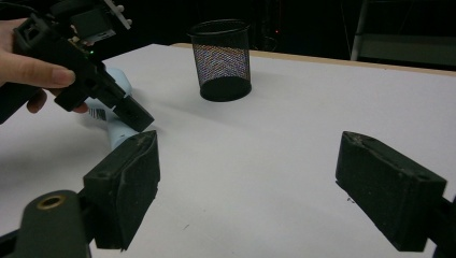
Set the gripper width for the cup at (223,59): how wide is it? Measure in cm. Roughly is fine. About 8 centimetres, judging by the image.
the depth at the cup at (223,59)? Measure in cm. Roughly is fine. It's 31 centimetres away.
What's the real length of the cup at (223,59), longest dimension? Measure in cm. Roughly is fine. 12 centimetres or so.
